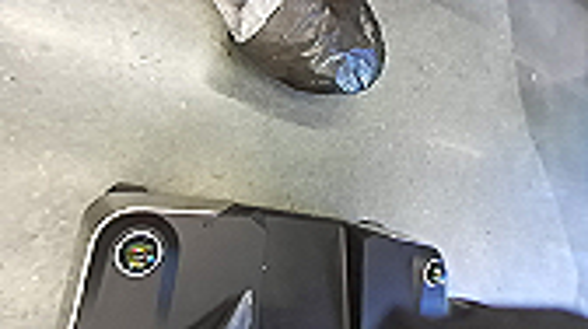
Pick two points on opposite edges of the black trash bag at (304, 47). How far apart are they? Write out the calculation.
Physical size ≈ 31.9 cm
Endpoints: (239, 47), (383, 47)
Size in the image = 383 − 239 = 144 px
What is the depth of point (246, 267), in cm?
46.2
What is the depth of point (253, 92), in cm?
78.0
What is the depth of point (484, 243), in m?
1.218
